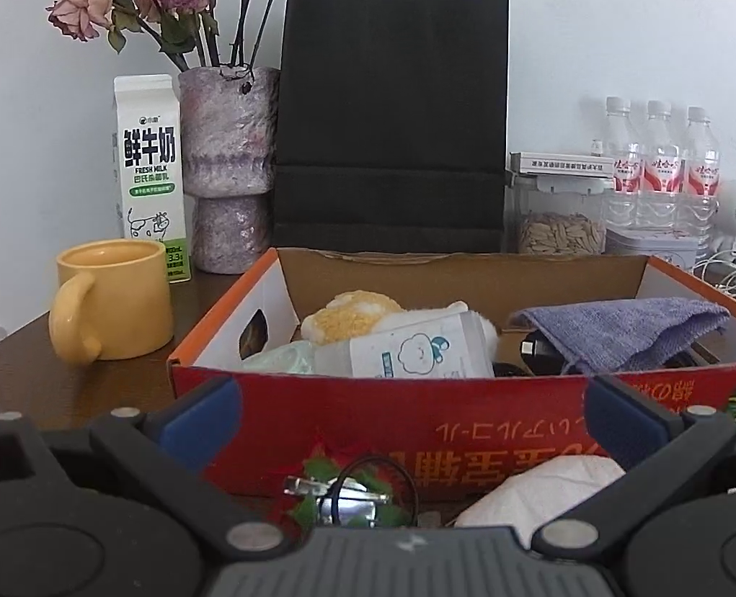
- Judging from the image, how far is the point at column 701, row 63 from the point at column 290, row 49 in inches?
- 22.1 inches.
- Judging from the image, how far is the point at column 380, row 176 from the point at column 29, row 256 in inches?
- 23.9 inches.
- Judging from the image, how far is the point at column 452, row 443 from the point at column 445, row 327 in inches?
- 2.2 inches.
